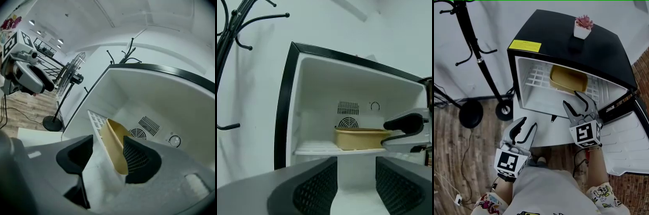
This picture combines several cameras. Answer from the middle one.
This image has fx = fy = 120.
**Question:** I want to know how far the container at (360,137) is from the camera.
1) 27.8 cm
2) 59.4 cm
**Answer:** 1

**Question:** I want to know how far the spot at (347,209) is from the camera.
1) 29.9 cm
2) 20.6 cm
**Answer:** 1

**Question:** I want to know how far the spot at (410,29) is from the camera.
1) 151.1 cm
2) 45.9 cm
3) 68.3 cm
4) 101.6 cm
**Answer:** 3

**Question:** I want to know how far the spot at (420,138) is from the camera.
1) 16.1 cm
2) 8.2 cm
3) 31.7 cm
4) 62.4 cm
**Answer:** 1

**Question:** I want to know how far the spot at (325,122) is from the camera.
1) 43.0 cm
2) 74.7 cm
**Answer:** 1

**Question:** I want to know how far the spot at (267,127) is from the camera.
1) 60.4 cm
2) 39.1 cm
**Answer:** 1

